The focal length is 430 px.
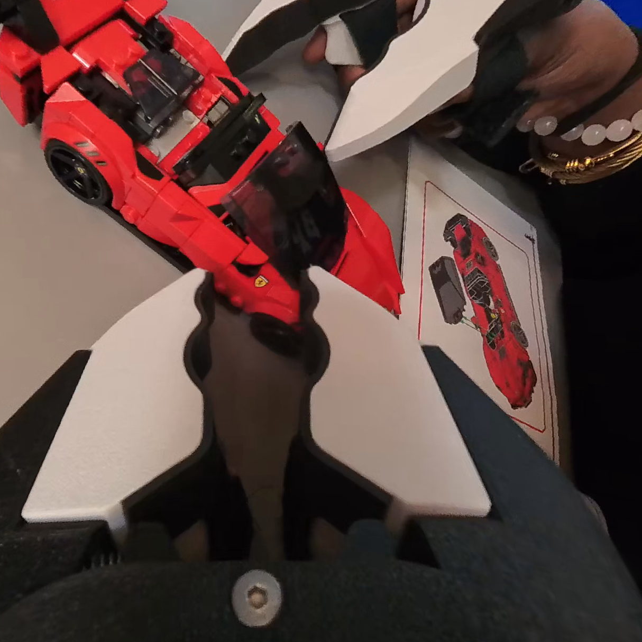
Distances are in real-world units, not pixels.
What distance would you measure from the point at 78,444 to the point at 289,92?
203 millimetres

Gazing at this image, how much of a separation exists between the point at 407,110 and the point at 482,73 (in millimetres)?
41

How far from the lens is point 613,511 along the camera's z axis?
9.56 inches

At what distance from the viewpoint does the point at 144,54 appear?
128mm

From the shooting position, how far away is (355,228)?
0.578ft

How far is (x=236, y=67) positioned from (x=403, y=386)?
0.534 feet

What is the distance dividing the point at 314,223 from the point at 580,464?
0.731 ft

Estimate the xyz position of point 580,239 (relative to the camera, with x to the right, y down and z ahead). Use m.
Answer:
(0.173, -0.057, 0.321)

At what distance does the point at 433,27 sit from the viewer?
146 mm

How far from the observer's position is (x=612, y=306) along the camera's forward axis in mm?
292

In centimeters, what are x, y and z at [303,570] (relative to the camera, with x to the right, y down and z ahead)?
(-0.3, 3.0, 5.4)

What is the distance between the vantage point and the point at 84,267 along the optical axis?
0.436 feet

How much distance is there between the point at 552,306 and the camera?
0.319 meters

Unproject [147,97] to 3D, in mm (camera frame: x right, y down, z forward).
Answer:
(-57, -72, 127)

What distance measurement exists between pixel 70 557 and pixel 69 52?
5.23 inches

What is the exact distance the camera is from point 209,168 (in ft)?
0.426

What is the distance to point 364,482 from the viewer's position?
0.069 metres
